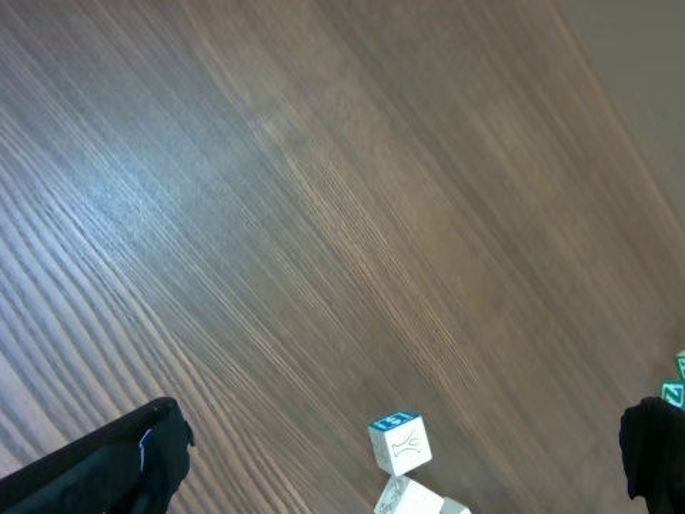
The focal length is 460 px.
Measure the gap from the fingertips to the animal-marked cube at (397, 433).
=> 22.5 cm
